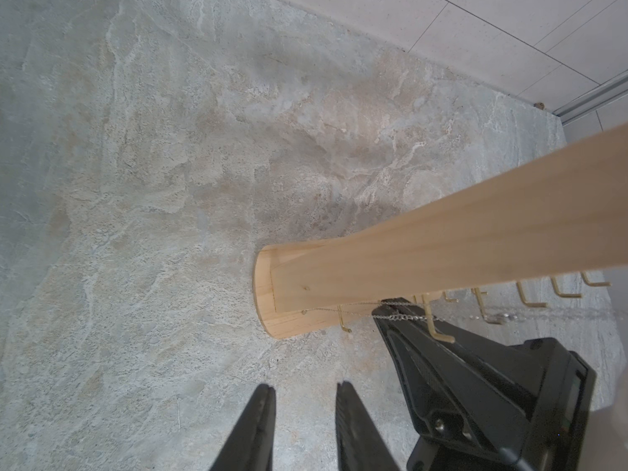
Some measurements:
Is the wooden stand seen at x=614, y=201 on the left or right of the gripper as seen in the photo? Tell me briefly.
Right.
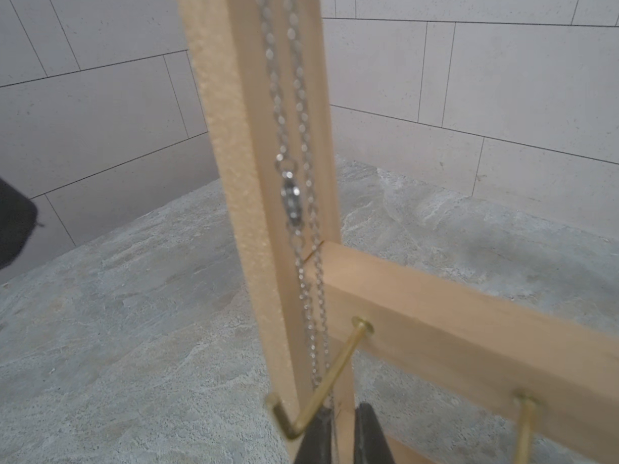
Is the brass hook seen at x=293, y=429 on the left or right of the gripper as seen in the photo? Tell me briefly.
Left.
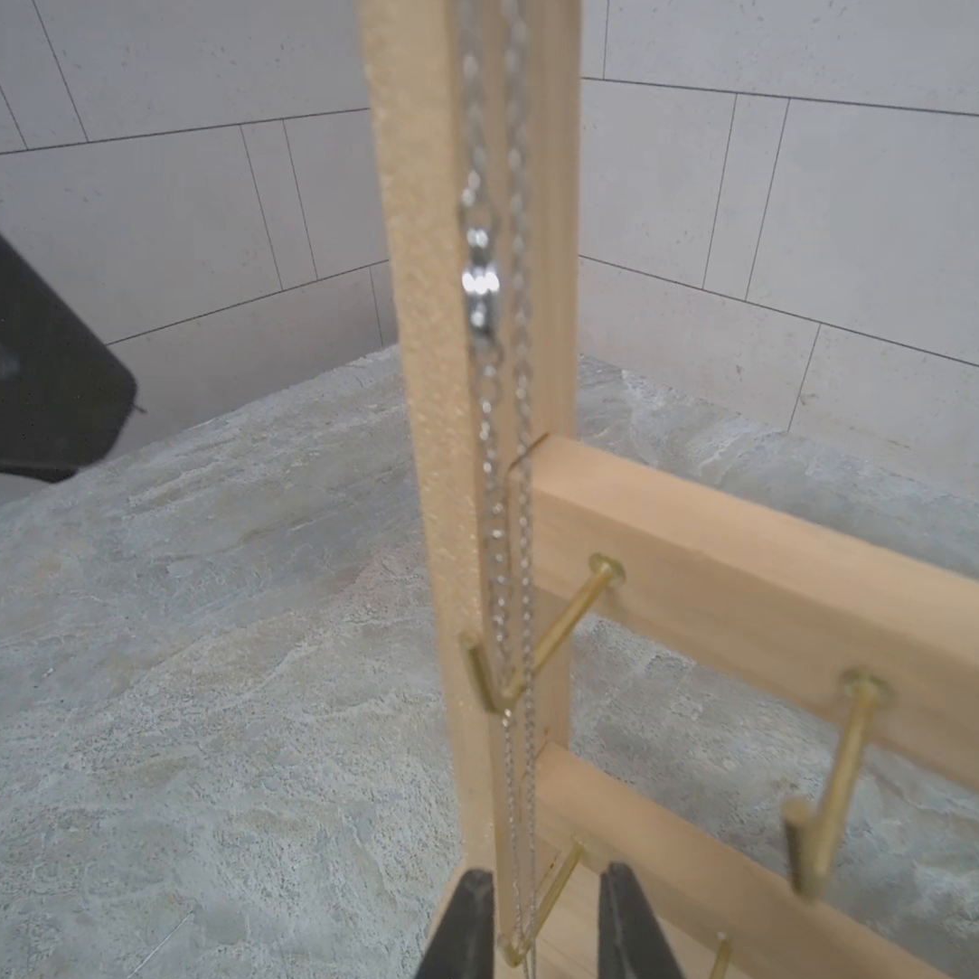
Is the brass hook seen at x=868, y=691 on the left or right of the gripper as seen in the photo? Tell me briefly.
Right.
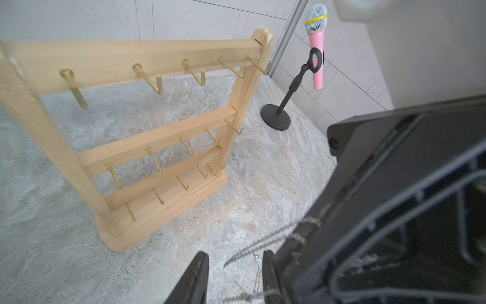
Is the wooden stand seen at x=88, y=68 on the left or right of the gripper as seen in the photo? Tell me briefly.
Left.
